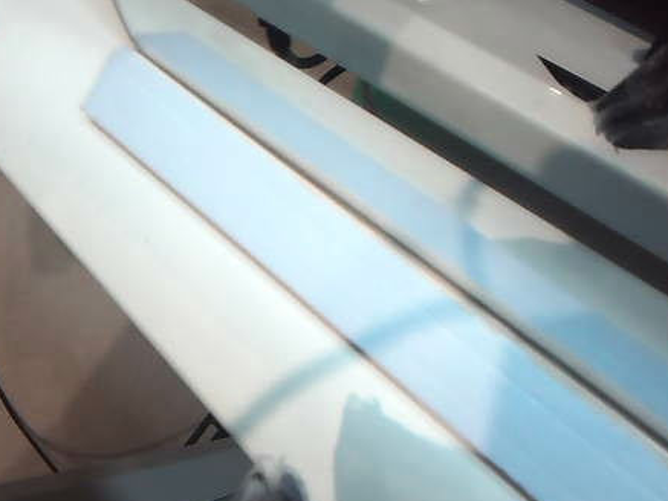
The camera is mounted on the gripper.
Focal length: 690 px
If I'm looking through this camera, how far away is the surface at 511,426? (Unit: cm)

That's 12 cm.

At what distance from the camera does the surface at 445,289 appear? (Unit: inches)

Its depth is about 5 in.

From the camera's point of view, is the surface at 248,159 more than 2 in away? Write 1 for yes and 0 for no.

1

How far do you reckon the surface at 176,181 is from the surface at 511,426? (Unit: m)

It comes to 0.08 m.

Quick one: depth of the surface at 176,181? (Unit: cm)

It's about 14 cm away.

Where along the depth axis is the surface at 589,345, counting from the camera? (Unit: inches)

4 in from the camera.

